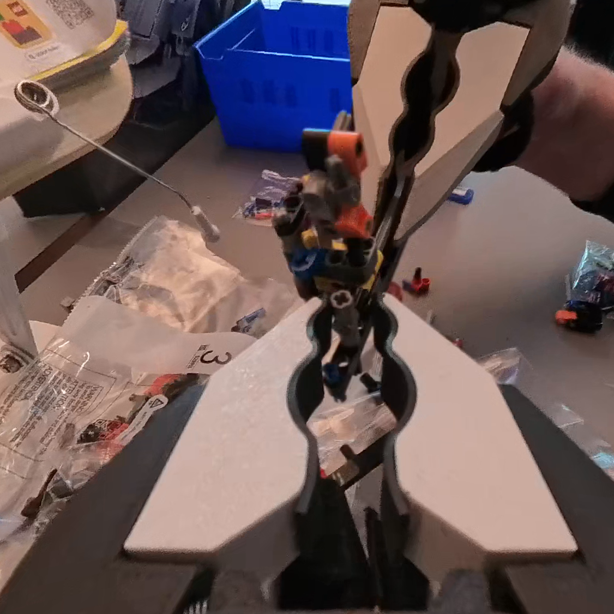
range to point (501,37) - 17.7 centimetres
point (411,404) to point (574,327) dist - 29.1 centimetres
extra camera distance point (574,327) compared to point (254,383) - 21.7 centimetres
